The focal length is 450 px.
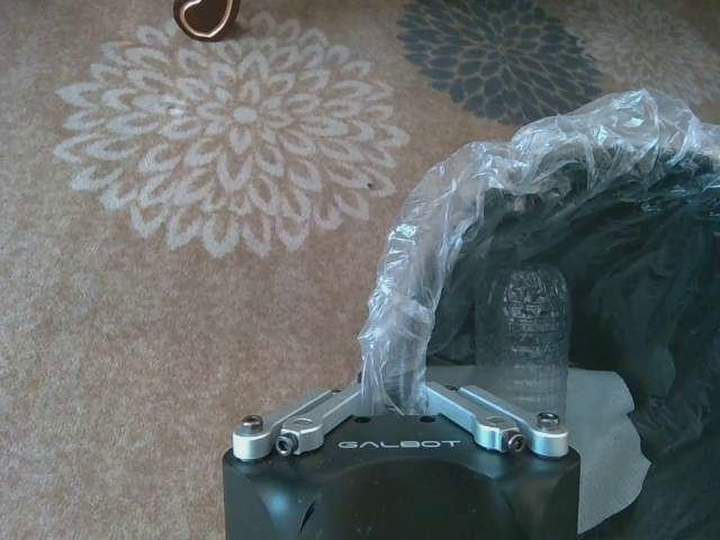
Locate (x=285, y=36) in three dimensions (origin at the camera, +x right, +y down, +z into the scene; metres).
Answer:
(-0.122, -0.379, 0.697)

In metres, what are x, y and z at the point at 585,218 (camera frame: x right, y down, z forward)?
(0.107, -0.027, 0.211)

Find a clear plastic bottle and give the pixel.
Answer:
(521, 327)

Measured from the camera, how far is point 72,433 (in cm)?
40.1

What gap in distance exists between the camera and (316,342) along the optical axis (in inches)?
19.05

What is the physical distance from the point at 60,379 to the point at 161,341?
0.310 feet

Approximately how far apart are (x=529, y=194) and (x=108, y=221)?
0.481 meters

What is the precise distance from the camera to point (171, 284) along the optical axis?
0.482 metres

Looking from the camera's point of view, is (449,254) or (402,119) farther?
(402,119)

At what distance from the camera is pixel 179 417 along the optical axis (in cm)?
42.4

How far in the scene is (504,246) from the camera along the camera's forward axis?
7.98 inches

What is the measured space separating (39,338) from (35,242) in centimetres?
11.2

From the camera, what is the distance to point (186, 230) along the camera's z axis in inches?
20.24

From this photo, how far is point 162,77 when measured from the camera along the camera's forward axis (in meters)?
0.613

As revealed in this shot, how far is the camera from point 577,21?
0.878 m

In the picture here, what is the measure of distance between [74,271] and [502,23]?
82.2 cm

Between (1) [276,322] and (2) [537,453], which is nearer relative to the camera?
(2) [537,453]

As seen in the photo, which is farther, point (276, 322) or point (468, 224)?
point (276, 322)
